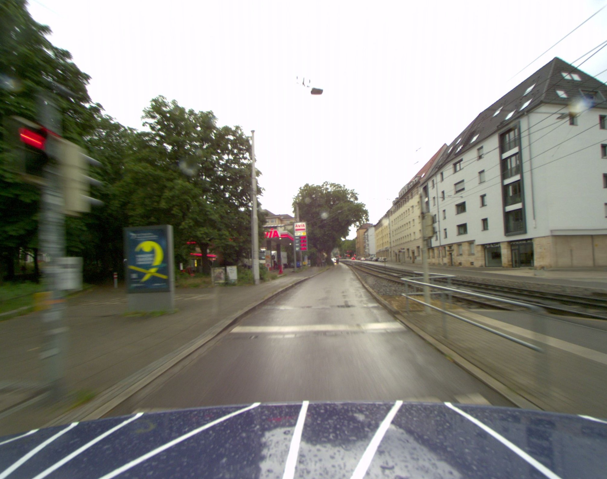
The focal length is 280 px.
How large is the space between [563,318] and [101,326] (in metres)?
12.1

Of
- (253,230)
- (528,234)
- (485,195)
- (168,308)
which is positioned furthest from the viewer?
(485,195)

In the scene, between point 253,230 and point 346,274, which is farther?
point 346,274

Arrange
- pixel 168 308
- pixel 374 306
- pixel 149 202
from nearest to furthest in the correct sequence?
1. pixel 168 308
2. pixel 374 306
3. pixel 149 202

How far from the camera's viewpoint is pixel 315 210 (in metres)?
64.2

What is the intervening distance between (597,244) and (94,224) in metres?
52.2

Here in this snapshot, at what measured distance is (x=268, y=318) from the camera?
7922 mm

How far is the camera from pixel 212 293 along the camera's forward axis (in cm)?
1349

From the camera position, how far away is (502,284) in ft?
54.7

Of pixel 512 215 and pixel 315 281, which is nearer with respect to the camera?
pixel 315 281

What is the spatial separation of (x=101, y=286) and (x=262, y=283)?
11.4 m

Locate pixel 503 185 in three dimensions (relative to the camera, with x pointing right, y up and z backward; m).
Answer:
(23.19, 6.15, -32.55)

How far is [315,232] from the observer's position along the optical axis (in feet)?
207

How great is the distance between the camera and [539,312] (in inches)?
309

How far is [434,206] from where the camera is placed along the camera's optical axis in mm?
49595

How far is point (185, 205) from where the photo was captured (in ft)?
67.5

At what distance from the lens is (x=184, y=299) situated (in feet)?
38.3

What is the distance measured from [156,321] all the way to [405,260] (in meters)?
71.6

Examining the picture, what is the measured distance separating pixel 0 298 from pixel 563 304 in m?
18.3

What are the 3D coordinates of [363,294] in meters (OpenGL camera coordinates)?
(2.84, -2.65, -12.96)

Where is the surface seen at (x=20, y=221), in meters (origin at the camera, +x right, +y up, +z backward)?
(-15.71, 0.93, -15.62)

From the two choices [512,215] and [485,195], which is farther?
[485,195]

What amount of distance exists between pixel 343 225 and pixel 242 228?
139 feet
